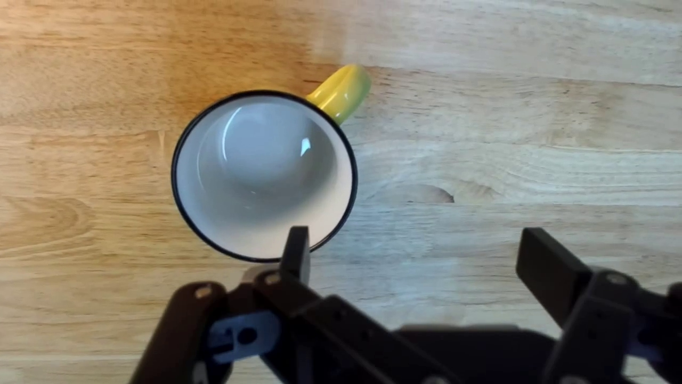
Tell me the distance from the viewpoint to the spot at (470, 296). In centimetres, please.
36.0 centimetres.
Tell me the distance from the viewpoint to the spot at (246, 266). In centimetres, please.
31.9 centimetres.
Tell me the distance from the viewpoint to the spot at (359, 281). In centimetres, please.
33.9 centimetres.
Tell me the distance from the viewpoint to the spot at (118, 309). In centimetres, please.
31.8 centimetres.
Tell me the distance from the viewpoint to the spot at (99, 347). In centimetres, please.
32.9 centimetres.
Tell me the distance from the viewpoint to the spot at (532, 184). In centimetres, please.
32.6 centimetres.
